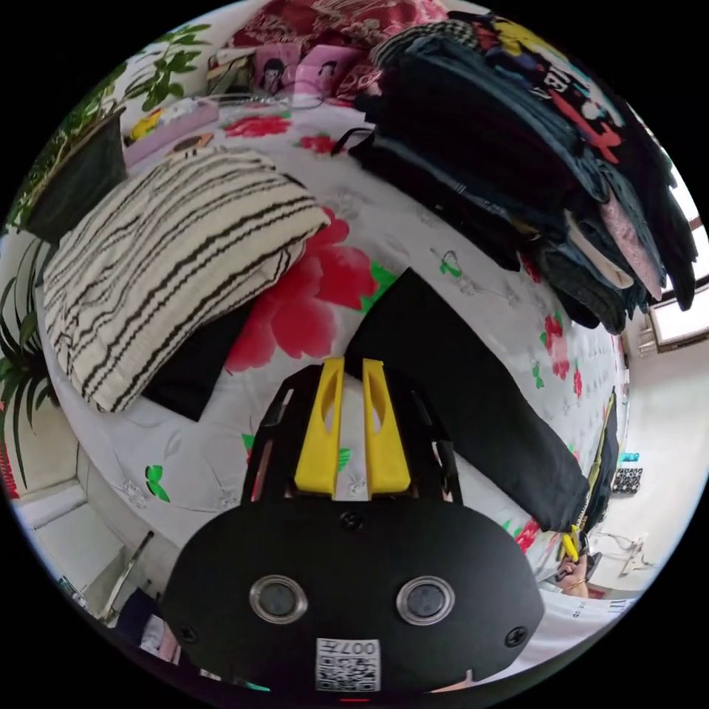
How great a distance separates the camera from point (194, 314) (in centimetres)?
9.2

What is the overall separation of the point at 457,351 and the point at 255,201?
0.200 metres

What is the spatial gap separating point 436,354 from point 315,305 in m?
0.112

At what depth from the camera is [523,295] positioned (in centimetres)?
25.3

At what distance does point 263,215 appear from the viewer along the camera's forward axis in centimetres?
9.1

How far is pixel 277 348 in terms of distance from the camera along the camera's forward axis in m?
0.146

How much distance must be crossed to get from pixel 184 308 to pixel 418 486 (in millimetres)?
133

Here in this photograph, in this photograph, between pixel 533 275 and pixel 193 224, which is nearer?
pixel 193 224

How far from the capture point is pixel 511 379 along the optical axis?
205 millimetres

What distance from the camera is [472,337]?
196 millimetres

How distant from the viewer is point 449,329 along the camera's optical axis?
0.618ft

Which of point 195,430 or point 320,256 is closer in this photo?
point 195,430

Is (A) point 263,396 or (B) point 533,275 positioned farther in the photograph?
(B) point 533,275

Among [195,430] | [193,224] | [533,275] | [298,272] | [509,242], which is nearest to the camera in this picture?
[193,224]

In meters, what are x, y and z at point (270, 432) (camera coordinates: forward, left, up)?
(0.075, 0.034, -0.028)

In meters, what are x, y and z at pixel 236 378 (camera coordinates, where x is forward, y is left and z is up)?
(0.135, 0.087, -0.013)

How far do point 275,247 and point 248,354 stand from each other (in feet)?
0.256

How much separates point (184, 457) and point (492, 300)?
0.350m

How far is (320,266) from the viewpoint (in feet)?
0.538

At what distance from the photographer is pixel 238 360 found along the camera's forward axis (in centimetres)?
13.7

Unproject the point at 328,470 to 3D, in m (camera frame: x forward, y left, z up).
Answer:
(0.063, 0.010, -0.037)

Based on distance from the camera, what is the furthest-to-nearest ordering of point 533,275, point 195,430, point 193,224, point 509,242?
point 533,275
point 509,242
point 195,430
point 193,224

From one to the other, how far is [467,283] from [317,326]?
179 millimetres
